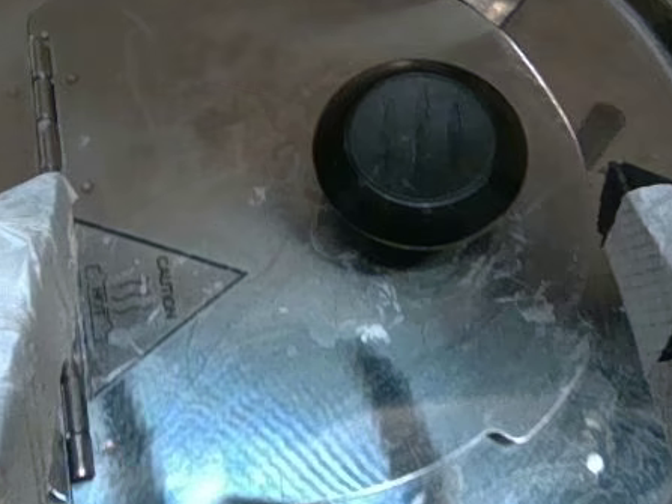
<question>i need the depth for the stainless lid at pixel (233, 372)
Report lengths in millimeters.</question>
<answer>196 mm</answer>
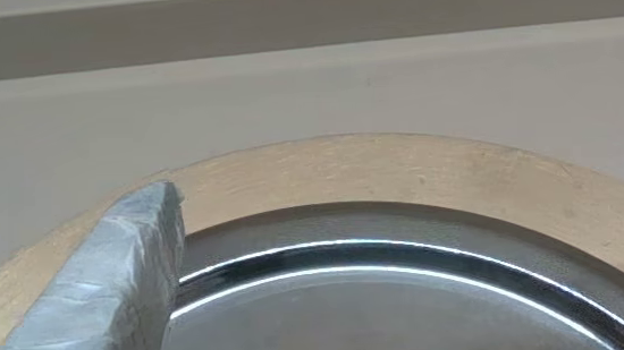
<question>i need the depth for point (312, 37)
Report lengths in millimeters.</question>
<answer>236 mm</answer>
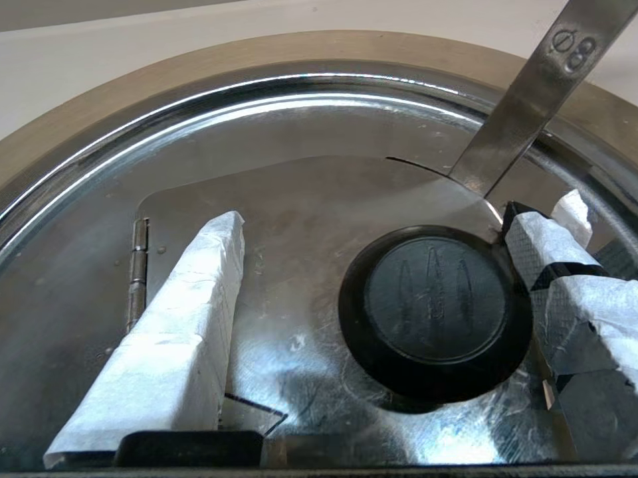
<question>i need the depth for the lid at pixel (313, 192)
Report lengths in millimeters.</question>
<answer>145 mm</answer>
